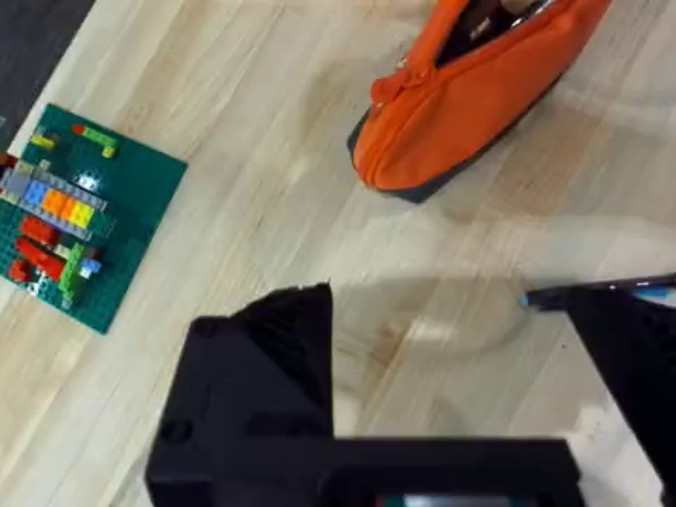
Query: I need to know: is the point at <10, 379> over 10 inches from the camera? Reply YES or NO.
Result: YES
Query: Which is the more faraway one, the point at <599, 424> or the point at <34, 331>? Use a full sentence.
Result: Between the point at <34, 331> and the point at <599, 424>, the one that lies farther from the camera is the point at <34, 331>.
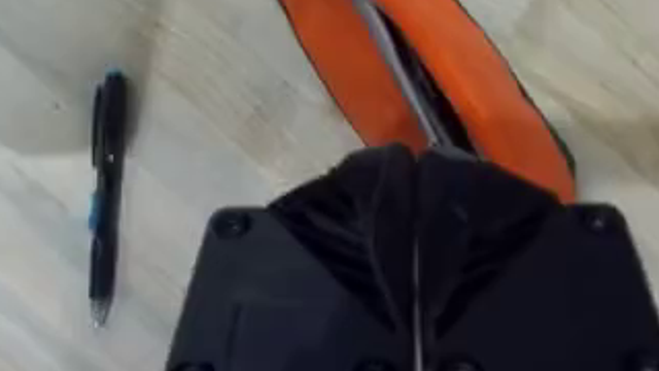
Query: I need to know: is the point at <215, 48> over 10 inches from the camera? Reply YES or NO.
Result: YES
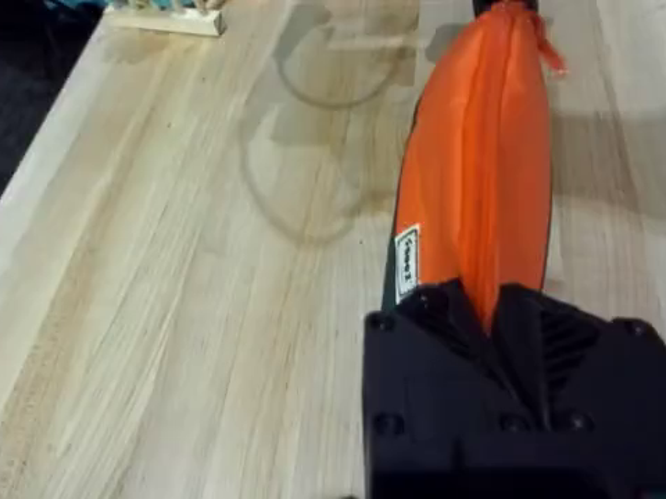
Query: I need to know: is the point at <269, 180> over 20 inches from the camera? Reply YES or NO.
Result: NO
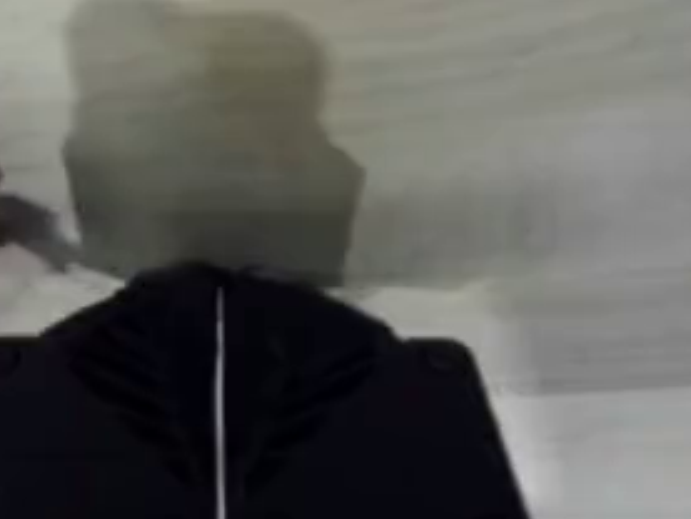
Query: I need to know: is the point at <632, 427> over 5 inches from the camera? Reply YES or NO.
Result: YES
